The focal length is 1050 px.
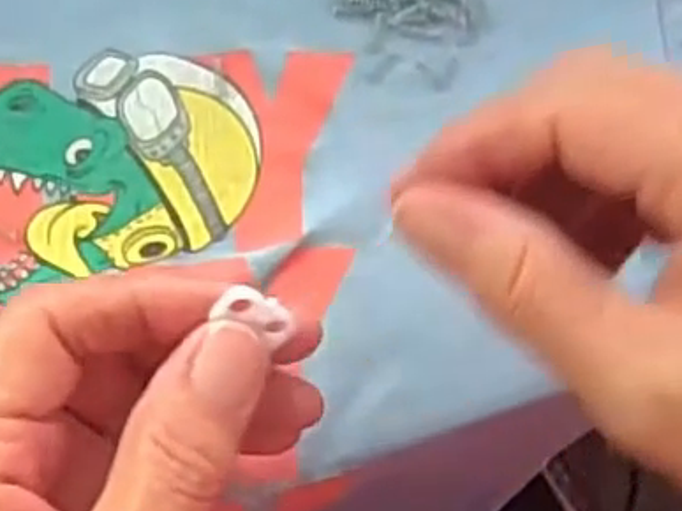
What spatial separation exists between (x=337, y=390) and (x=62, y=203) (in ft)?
0.312

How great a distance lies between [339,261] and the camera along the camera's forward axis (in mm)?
293

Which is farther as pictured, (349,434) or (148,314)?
(349,434)

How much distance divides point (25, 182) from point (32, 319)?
0.100 metres

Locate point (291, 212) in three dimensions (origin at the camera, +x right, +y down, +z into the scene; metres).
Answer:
(-0.014, -0.012, 0.298)

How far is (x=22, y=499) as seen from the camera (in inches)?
7.82

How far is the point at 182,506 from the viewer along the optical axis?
19.8cm

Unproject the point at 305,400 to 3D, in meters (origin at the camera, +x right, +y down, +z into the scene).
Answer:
(-0.008, 0.033, 0.240)

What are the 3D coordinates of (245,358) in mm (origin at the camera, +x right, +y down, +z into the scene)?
(-20, 21, 216)

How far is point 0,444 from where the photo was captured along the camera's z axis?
19.8 centimetres

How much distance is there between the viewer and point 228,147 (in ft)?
0.993

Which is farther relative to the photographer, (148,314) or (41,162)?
(41,162)

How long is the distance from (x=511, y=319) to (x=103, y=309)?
8.5cm

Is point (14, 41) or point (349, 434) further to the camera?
point (14, 41)

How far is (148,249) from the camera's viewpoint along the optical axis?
29.4cm

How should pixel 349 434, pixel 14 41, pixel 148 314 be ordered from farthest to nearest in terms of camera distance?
1. pixel 14 41
2. pixel 349 434
3. pixel 148 314

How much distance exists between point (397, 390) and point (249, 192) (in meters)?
0.069

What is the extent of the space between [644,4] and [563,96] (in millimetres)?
121

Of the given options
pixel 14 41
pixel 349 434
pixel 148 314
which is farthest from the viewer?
pixel 14 41

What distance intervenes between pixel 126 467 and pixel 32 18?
0.547 feet

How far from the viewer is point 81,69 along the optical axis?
308 mm

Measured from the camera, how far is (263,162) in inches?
11.93

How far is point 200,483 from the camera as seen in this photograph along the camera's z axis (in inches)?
7.89
